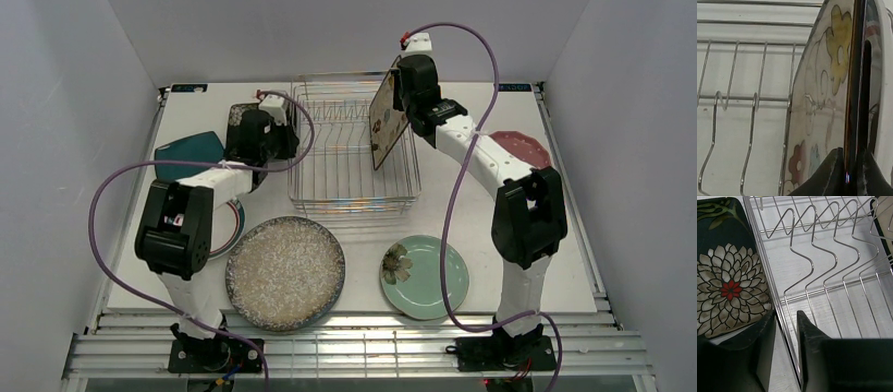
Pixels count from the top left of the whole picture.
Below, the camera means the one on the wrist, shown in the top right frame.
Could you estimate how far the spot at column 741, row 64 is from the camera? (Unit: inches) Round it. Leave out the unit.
16

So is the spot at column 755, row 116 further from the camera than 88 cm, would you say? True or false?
false

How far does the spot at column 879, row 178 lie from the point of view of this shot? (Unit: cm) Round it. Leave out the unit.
11

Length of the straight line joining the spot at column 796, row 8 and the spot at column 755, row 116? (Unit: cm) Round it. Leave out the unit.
14

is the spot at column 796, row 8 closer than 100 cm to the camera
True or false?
true

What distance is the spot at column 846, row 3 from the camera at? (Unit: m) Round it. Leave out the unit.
0.17

